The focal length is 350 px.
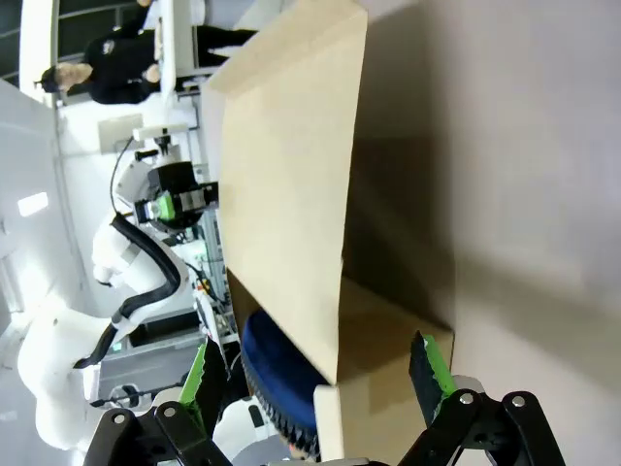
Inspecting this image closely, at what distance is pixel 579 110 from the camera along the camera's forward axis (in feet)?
0.354

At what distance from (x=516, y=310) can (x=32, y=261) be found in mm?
3971

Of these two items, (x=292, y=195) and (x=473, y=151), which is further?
(x=292, y=195)

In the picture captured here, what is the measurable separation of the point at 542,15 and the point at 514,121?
5.5 centimetres

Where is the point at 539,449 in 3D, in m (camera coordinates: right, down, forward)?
(0.068, 0.062, 0.076)

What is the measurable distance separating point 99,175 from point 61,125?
1.034 m

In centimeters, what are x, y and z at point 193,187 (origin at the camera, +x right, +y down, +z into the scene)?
(-15.1, -6.9, 44.1)

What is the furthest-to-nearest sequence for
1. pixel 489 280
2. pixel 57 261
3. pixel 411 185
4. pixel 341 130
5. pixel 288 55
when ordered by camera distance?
pixel 57 261 → pixel 411 185 → pixel 288 55 → pixel 489 280 → pixel 341 130

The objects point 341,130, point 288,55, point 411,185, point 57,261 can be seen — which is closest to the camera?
point 341,130

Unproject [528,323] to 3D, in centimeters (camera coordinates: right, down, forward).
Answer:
(11.2, 4.2, 15.5)

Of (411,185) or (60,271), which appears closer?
(411,185)

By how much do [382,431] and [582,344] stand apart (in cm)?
13.7

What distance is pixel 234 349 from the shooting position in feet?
8.093

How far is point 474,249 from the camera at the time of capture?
0.182 meters

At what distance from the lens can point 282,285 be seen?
0.226 metres

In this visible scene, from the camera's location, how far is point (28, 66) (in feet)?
11.871

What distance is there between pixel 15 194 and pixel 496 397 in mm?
3962

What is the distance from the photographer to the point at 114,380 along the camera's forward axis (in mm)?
3951

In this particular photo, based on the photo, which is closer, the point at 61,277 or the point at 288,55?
the point at 288,55

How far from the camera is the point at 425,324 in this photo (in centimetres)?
22.3

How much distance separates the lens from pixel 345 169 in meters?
0.153

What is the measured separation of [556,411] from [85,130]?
582.9 centimetres

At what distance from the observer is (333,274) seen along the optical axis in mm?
167
